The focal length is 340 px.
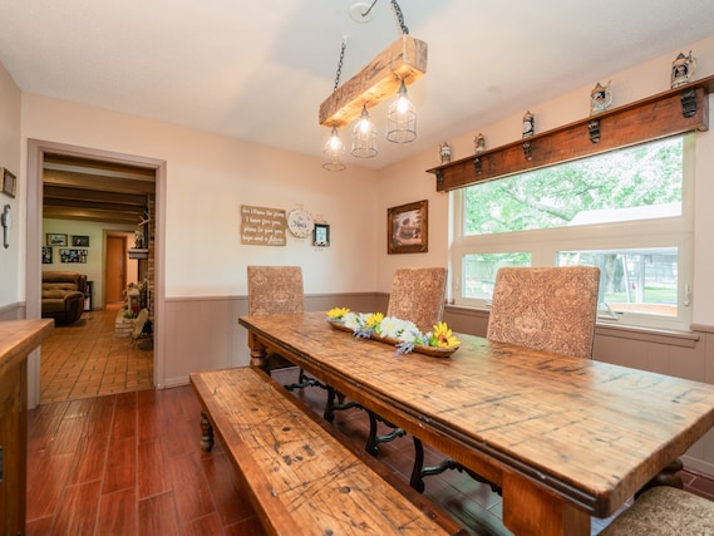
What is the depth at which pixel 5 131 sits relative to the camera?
7.53 ft

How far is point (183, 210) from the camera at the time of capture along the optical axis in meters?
3.18

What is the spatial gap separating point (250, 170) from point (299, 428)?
2.84 m

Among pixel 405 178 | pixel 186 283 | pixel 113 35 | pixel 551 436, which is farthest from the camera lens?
pixel 405 178

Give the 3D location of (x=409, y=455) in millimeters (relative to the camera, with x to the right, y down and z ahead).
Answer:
(315, 1110, 2038)

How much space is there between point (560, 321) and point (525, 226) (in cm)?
146

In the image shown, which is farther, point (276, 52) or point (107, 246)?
point (107, 246)

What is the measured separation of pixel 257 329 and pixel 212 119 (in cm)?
202

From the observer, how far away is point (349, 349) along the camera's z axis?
1488mm

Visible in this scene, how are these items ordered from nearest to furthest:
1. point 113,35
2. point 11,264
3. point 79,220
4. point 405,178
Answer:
point 113,35
point 11,264
point 405,178
point 79,220

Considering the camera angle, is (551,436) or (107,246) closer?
(551,436)

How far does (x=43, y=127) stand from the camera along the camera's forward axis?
8.71ft

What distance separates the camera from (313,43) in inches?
76.6

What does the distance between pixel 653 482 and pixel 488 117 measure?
8.64ft

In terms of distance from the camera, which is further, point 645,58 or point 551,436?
point 645,58

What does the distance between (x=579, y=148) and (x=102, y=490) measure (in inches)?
133

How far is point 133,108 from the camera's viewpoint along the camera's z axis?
9.28 feet

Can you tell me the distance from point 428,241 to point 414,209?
1.39ft

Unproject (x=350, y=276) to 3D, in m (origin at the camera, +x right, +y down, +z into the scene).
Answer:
(-0.07, 0.11, 4.20)

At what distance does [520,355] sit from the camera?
4.50ft

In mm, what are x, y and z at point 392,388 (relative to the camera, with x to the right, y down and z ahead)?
(103, 350, 997)

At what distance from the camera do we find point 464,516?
1.52m

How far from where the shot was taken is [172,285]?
3141mm
